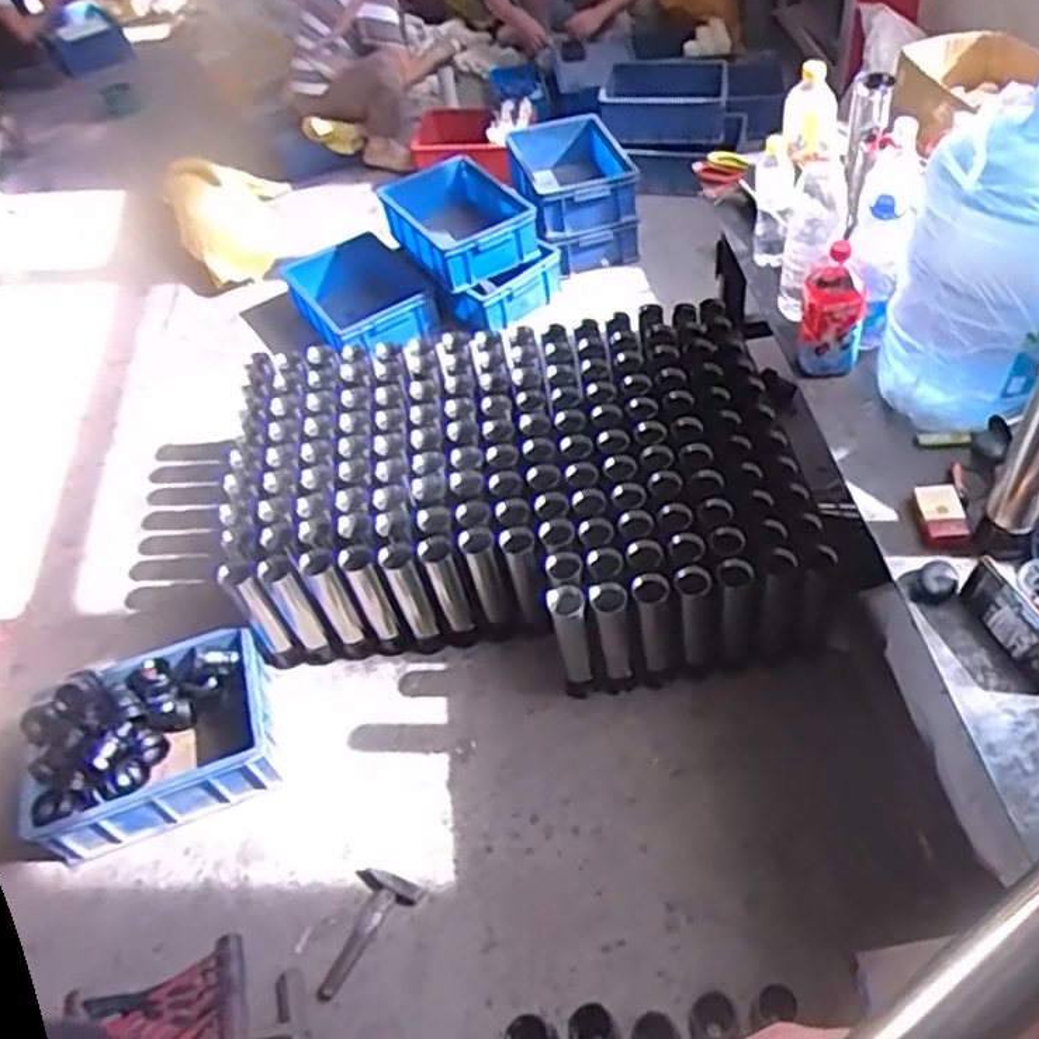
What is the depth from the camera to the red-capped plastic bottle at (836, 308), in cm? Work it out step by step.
Edge pixels: (840, 239), (825, 377)
True span across the line of sight ≈ 21.7 cm
Span in the image = sqrt((840 - 825)^2 + (377 - 239)^2) = 139 px
Focal length ≈ 880 px
Depth = focal length * true span / span in the image = 880 * 21.7 / 139 = 137.4 cm
